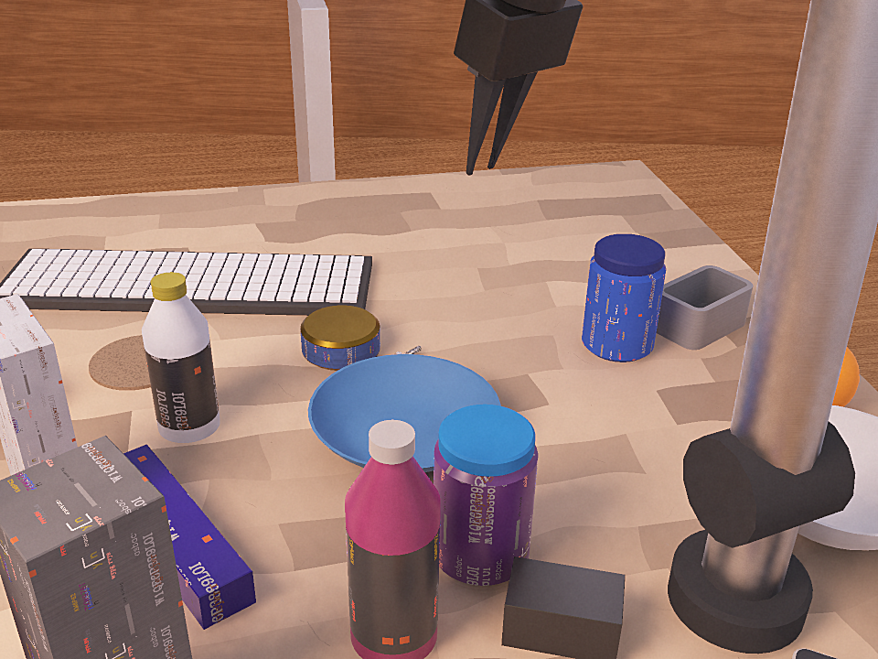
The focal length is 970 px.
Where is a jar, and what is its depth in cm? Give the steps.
Location: (624, 297)
Opposite edges: (616, 360), (632, 234)
Size in pixels = sqrt((632 - 616)^2 + (360 - 234)^2) = 127 px
Real size: about 13.5 cm
Distance from the camera = focal length * real size / size in pixels = 970 * 13.5 / 127 = 103.1 cm
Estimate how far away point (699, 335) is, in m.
1.056
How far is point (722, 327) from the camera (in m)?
1.079
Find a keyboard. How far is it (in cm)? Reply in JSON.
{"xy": [204, 275], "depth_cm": 115.5}
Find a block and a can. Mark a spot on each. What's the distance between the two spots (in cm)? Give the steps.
Block: pixel (563, 610), depth: about 68.9 cm
Can: pixel (339, 337), depth: about 101.0 cm
Offset across the image: about 27.2 cm
Depth offset = 101.0 - 68.9 = 32.1 cm
Straight-line distance = sqrt(offset across the image^2 + depth offset^2) = sqrt(27.2^2 + 32.1^2) = 42.1 cm
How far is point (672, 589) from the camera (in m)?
0.740
